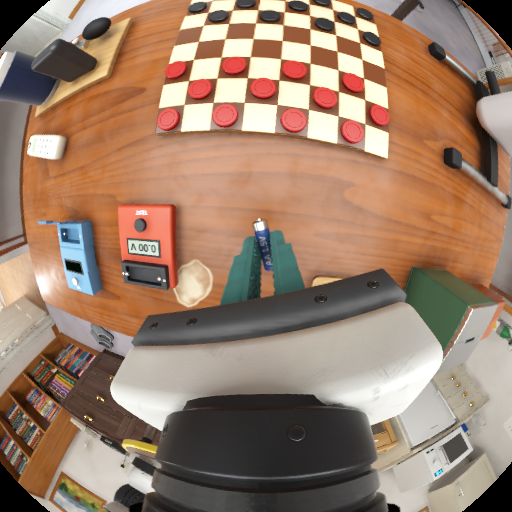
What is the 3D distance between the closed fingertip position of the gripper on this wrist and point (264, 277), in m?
0.088

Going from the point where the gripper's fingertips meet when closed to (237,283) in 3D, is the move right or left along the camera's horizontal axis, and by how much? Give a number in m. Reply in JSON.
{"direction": "left", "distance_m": 0.019}

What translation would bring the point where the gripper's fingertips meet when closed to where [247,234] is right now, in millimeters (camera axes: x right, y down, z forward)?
(-20, -17, 61)

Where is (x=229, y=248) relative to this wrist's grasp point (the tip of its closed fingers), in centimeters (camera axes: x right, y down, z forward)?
(-4.3, 0.1, 6.7)

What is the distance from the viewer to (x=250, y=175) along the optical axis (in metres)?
0.222

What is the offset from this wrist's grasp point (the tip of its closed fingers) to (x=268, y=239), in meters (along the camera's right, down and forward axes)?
(0.002, -0.005, -0.007)

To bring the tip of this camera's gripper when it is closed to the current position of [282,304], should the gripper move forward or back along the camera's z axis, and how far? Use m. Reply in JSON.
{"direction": "back", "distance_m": 0.115}

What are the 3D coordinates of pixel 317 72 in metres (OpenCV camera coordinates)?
(0.076, -0.228, 0.162)

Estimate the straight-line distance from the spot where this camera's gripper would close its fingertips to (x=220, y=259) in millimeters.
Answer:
92

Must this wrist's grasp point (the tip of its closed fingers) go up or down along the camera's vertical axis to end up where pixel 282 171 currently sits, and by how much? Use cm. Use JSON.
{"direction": "up", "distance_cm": 9.0}

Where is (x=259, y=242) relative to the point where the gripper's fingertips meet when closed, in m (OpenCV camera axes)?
(-0.006, -0.002, -0.006)

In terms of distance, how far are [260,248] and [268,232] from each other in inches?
0.64

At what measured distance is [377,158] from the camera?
0.206m

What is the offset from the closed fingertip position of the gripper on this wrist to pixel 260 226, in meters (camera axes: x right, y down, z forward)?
(-0.005, -0.016, -0.011)

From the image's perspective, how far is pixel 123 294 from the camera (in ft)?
0.933

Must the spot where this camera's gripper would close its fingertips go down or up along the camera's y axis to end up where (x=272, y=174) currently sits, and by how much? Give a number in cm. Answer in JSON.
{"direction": "up", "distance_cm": 8.7}

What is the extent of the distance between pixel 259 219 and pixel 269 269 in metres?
0.047

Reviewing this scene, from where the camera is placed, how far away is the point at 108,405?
0.872m

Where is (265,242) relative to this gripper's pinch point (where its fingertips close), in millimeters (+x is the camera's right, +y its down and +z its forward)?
(0, -2, -8)
